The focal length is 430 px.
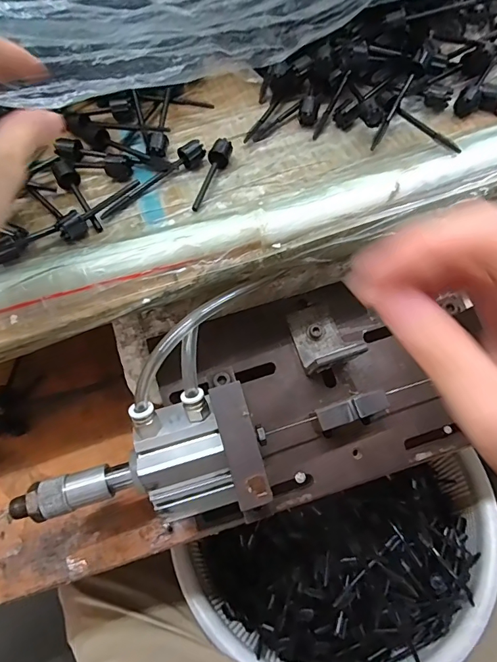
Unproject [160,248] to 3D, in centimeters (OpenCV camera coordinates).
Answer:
(-5.1, -4.8, 24.7)

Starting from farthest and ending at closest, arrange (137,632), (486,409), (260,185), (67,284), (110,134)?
(137,632) → (110,134) → (260,185) → (67,284) → (486,409)

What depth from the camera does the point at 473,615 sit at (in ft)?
1.39

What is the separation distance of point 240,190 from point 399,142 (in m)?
0.12

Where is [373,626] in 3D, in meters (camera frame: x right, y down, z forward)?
(0.118, 0.280, 0.406)

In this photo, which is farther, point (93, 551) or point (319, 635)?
point (319, 635)

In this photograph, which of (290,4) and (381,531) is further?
(381,531)

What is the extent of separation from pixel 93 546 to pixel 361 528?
0.25 m

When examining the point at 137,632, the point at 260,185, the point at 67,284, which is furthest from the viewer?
the point at 137,632

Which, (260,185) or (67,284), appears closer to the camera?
(67,284)

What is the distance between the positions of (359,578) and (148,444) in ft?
0.94

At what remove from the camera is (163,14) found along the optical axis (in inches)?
11.89

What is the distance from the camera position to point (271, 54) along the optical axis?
0.34 metres

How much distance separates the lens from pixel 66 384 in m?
0.38

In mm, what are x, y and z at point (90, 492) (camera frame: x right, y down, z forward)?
(-98, 100, 266)

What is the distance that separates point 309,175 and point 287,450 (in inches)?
7.71

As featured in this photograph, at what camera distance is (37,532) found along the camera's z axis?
0.32 meters

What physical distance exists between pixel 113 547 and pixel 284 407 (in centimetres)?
16.2

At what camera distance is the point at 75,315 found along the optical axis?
0.25 m

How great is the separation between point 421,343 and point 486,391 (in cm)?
2.5

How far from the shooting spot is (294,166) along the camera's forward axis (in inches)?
11.93

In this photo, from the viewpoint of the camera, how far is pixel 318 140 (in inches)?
12.44

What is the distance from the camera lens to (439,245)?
5.41 inches
